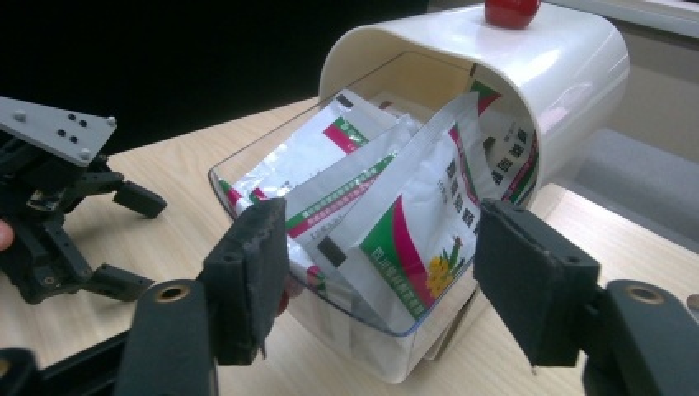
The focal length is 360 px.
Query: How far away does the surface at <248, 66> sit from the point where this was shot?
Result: Close to 947 mm.
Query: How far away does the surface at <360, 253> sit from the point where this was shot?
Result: Close to 113 mm.
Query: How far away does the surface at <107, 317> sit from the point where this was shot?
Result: Close to 262 mm.
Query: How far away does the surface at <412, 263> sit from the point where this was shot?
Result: Close to 124 mm.
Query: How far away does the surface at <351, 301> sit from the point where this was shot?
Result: Close to 117 mm.
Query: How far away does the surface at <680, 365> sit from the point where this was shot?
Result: Close to 49 mm.
